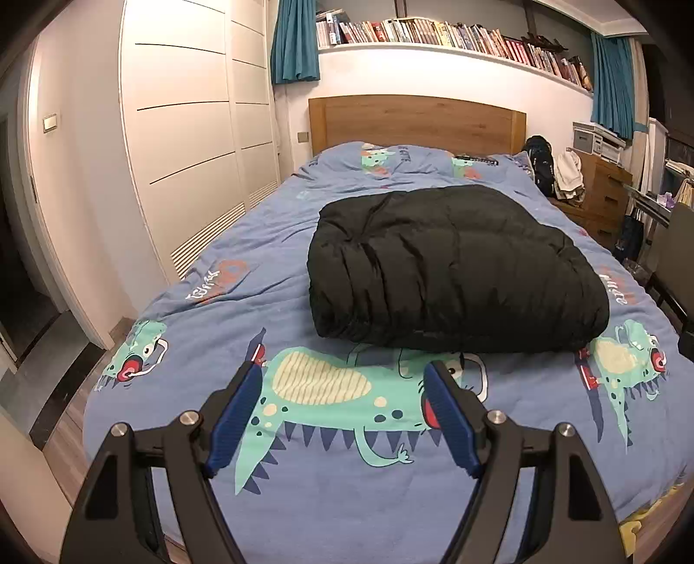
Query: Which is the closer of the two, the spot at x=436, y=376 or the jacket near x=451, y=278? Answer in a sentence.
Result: Between the spot at x=436, y=376 and the jacket near x=451, y=278, the one more in the foreground is the spot at x=436, y=376.
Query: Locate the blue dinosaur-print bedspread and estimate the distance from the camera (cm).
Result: x=330, y=469, 26 cm
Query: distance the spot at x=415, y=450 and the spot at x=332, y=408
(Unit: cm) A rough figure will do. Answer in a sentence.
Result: As the crow flies, the spot at x=415, y=450 to the spot at x=332, y=408 is 12 cm.
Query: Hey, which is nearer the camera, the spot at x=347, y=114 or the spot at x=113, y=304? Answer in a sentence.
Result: Looking at the spot at x=347, y=114 and the spot at x=113, y=304, what sits nearer the lens is the spot at x=113, y=304.
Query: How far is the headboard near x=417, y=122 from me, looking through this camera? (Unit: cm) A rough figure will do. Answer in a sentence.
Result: As far as I can tell, the headboard near x=417, y=122 is 154 cm from the camera.
